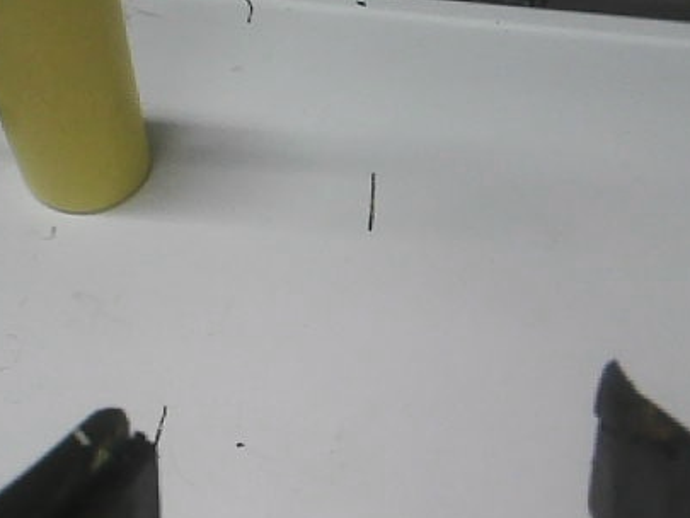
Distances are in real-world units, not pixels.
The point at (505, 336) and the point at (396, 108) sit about 6.0 inches from each other.
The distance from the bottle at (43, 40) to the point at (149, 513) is 10.0 inches.
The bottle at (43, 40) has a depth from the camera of 12.5 inches.
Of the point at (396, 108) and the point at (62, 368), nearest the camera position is the point at (62, 368).
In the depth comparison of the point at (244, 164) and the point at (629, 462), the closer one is the point at (629, 462).
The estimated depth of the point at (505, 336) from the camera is 15.5 inches.
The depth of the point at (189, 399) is 14.4 inches.
